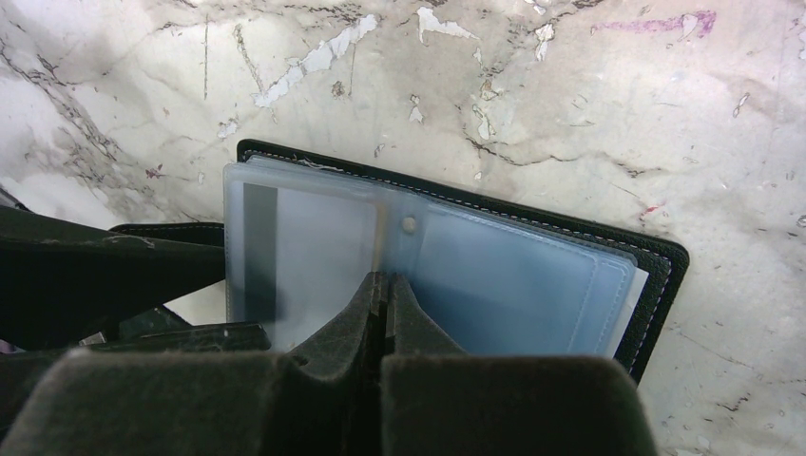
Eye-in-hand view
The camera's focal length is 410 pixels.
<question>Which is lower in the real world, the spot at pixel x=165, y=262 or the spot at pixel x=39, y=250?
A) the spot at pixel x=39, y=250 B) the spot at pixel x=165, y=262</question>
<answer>B) the spot at pixel x=165, y=262</answer>
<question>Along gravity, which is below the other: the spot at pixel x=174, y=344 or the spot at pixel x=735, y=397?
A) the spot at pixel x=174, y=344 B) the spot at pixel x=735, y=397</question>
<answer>B) the spot at pixel x=735, y=397</answer>
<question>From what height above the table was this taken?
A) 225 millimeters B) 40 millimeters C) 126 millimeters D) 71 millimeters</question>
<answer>C) 126 millimeters</answer>
